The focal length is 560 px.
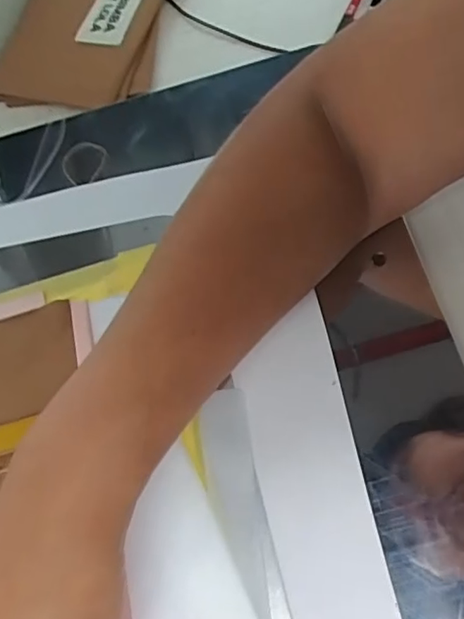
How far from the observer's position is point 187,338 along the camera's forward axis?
24.0 cm

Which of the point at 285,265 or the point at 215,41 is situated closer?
the point at 285,265

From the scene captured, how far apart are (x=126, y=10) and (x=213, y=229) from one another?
0.282 m

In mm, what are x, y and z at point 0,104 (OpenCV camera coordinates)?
(-175, -155, 443)

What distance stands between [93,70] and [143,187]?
13.9 cm

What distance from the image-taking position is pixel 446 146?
24.7 cm

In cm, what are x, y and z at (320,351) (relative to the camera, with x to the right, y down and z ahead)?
(4.8, 2.3, 30.0)

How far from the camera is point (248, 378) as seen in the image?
11.94 inches

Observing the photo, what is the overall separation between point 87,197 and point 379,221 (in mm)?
186

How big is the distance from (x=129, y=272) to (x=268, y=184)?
0.119m

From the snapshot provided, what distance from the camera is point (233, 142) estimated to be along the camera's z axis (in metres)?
0.265

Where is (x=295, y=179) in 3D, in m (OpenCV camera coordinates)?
(0.029, -0.059, 0.257)

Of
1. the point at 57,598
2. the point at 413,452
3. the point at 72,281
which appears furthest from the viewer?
the point at 413,452

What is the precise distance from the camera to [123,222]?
0.356 meters

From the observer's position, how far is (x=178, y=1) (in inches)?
18.10

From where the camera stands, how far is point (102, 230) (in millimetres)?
357

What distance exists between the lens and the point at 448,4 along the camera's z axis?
0.217 metres

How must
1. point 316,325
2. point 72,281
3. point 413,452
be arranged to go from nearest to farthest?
point 316,325
point 72,281
point 413,452

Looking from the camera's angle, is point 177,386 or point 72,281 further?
point 72,281

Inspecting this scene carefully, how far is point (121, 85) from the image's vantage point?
1.438 ft

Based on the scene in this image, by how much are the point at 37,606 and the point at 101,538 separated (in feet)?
0.102

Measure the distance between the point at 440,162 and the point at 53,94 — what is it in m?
0.303
